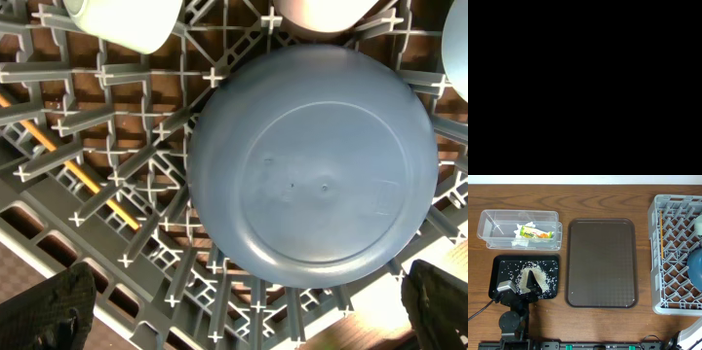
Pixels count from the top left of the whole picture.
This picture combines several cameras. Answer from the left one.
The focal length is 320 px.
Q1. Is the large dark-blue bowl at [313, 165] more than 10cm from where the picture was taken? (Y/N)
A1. Y.

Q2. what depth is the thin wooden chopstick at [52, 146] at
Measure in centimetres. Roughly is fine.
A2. 32

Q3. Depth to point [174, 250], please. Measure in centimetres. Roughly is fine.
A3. 35

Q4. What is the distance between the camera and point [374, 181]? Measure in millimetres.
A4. 213

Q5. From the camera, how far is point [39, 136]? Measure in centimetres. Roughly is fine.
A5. 31

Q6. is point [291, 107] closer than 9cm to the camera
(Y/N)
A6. N.

